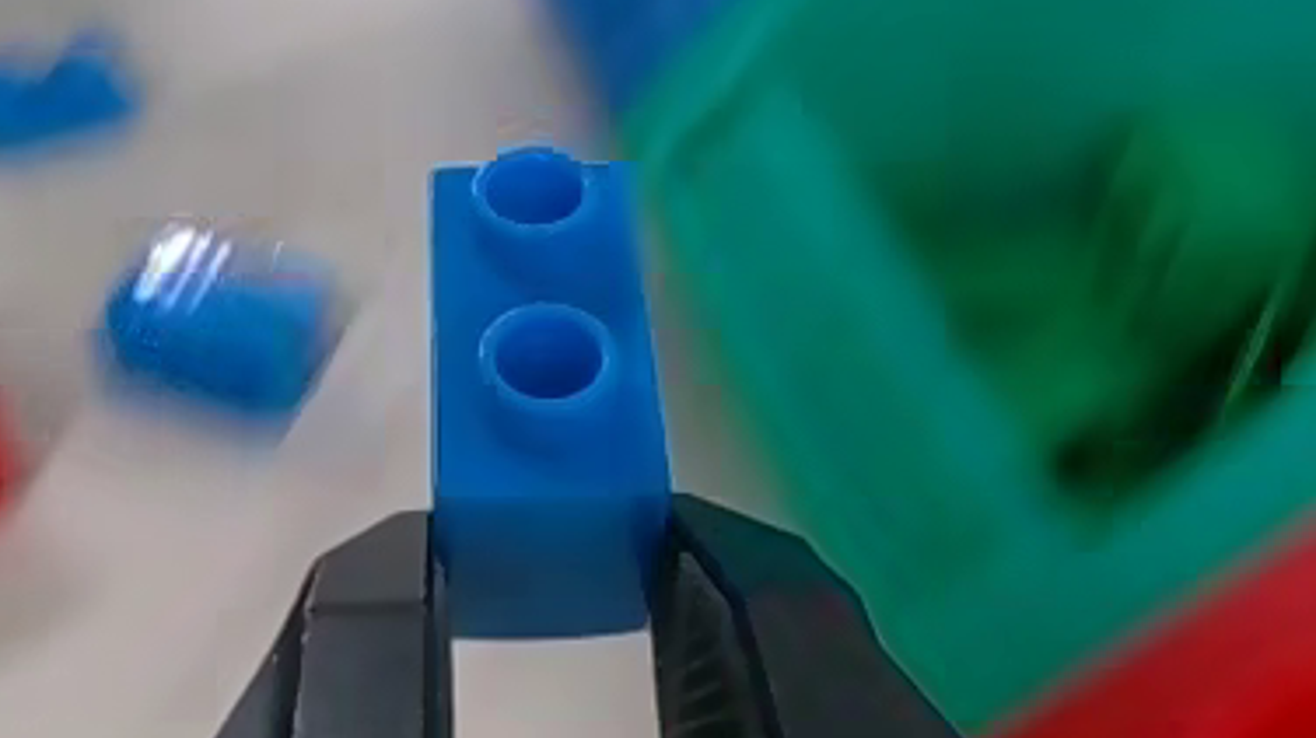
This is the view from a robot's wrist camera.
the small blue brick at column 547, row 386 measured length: 4 centimetres.
